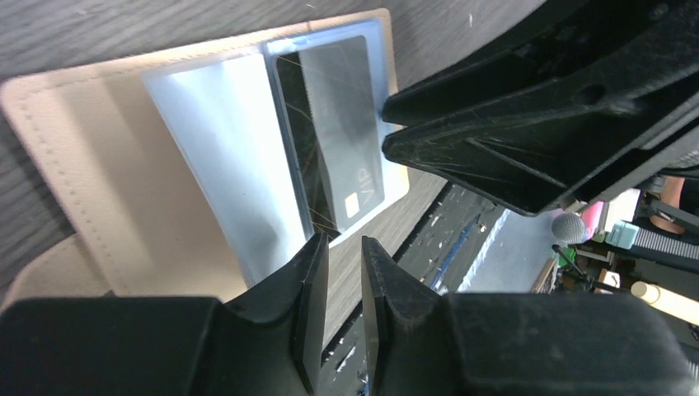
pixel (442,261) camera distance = 11.8 inches
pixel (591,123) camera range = 5.6 inches
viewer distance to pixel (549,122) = 5.7 inches
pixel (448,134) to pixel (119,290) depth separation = 1.4 inches
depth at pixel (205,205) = 5.1 inches
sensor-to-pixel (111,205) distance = 4.2 inches
